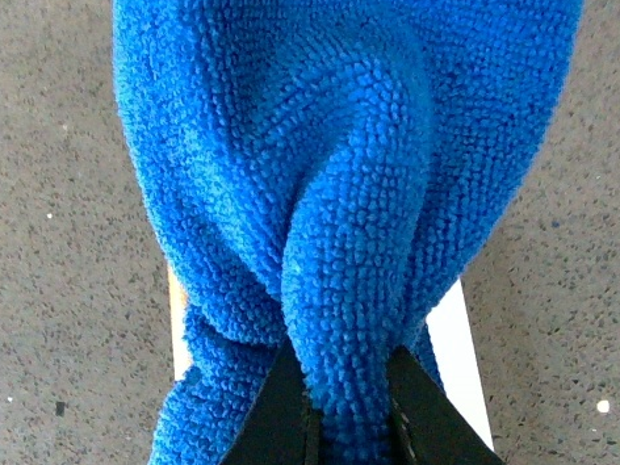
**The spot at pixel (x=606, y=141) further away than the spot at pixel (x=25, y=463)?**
No.

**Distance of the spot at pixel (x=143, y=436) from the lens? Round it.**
Around 26 cm.

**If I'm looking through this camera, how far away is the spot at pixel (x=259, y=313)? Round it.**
Around 9 cm.

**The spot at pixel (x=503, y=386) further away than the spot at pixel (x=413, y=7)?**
Yes.

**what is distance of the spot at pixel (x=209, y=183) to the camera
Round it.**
Around 8 cm.

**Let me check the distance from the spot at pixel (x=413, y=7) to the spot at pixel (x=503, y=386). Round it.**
Around 18 cm.

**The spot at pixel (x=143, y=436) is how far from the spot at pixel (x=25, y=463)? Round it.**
Around 7 cm.

